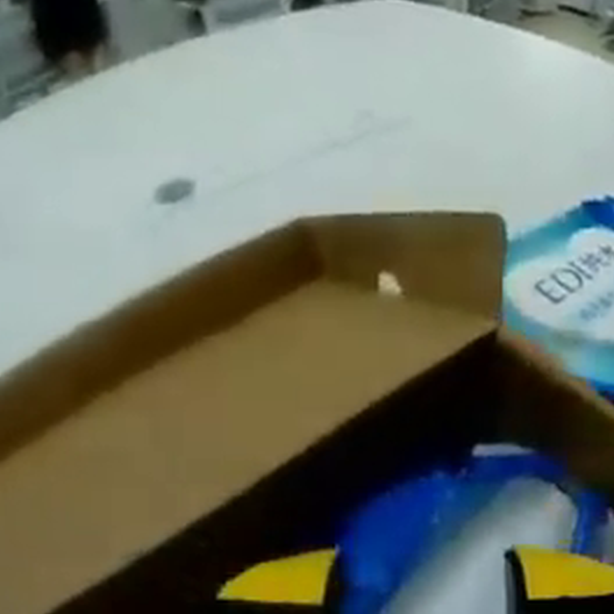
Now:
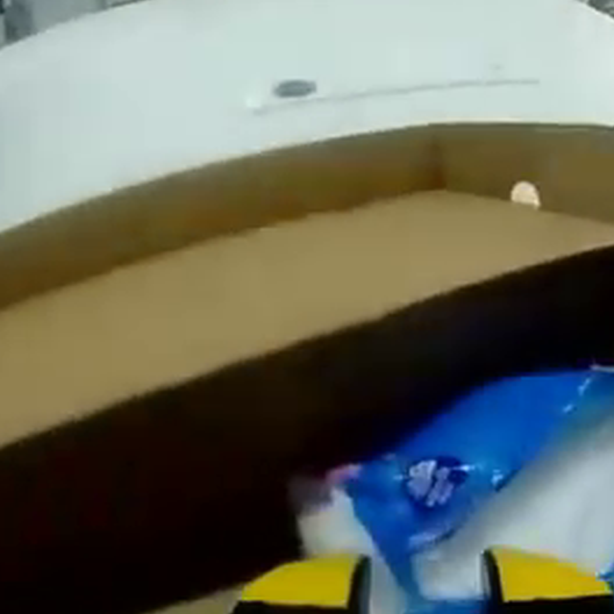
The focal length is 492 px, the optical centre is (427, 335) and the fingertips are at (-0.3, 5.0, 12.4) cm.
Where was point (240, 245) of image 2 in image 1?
[154, 382]
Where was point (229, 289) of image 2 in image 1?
[154, 442]
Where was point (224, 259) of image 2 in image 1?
[142, 404]
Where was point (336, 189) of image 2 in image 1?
[226, 304]
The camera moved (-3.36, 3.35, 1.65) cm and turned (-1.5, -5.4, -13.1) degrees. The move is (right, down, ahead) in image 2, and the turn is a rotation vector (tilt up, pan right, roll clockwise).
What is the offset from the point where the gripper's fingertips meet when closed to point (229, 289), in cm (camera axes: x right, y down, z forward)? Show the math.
Match in image 1: (154, 442)
Lens distortion: too large to triangulate
Depth by eye ≈ 15.0 cm
Right of the camera ≈ -6.4 cm
Down from the camera ≈ -1.5 cm
Offset = (right, down, depth) − fingertips = (-6.4, -1.5, 15.0) − (-0.3, 5.0, 12.4) = (-6.1, -6.5, 2.6) cm
Between the fingers? no
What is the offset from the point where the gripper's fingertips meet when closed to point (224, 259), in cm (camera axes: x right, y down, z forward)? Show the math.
Match in image 1: (142, 404)
Lens distortion: too large to triangulate
Depth by eye ≈ 18.8 cm
Right of the camera ≈ -8.3 cm
Down from the camera ≈ -3.1 cm
Offset = (right, down, depth) − fingertips = (-8.3, -3.1, 18.8) − (-0.3, 5.0, 12.4) = (-8.0, -8.1, 6.4) cm
Between the fingers? no
